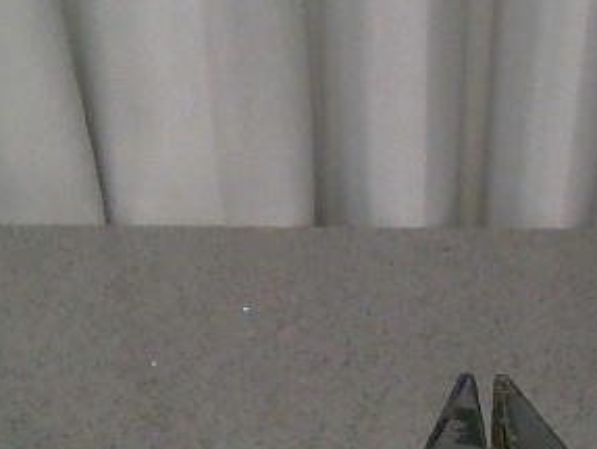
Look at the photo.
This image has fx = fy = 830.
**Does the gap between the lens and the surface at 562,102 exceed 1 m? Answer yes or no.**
No.

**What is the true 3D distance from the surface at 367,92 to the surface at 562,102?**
0.156 m.

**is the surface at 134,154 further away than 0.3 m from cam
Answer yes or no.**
Yes.

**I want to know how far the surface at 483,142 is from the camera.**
0.694 m.

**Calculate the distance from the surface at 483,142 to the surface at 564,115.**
0.077 m.

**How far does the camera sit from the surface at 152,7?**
0.622 m.

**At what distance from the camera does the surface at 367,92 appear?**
0.657 m.

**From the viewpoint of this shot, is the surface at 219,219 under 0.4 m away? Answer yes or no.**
No.

